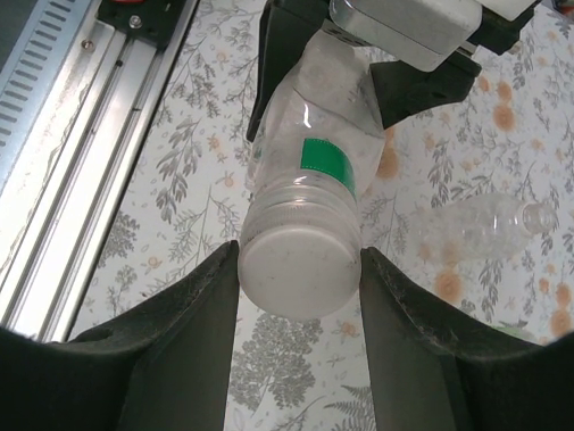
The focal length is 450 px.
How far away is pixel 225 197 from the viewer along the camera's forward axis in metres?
0.46

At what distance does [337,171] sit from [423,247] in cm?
39.9

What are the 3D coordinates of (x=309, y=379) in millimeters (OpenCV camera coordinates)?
(23, 166, 458)

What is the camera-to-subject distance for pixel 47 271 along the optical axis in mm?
391

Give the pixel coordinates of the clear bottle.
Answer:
[319,144]

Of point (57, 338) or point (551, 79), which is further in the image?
point (551, 79)

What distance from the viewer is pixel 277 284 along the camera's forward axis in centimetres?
13.9

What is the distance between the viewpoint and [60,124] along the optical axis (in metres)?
0.41

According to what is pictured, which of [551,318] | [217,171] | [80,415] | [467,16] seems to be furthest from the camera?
[551,318]

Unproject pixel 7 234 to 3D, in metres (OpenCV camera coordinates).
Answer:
(-0.235, 0.016, 0.384)

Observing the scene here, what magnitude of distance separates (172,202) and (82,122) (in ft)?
0.36

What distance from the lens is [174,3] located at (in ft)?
1.49

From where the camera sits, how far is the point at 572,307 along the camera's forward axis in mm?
604

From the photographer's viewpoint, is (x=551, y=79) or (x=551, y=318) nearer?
(x=551, y=318)

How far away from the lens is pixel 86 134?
1.375 feet

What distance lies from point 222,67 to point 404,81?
1.001ft

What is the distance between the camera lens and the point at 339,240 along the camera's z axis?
5.26 inches

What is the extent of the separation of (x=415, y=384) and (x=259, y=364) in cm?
38.7
